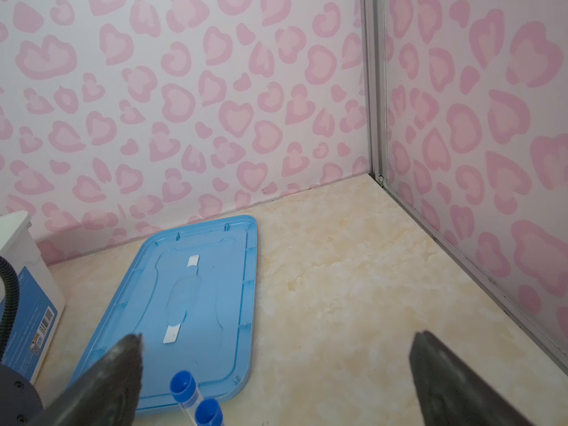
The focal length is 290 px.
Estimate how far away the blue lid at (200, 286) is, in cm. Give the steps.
Physical size ≈ 33.7 cm
Edge pixels: (142, 413), (233, 217)
Size in the image = √((233 − 142)² + (413 − 217)²) = 216 px
Depth = focal length × physical size ÷ size in the image = 290 × 33.7 ÷ 216 = 45.2 cm
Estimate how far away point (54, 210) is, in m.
0.634
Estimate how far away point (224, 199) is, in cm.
69.1
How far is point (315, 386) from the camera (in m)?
0.331
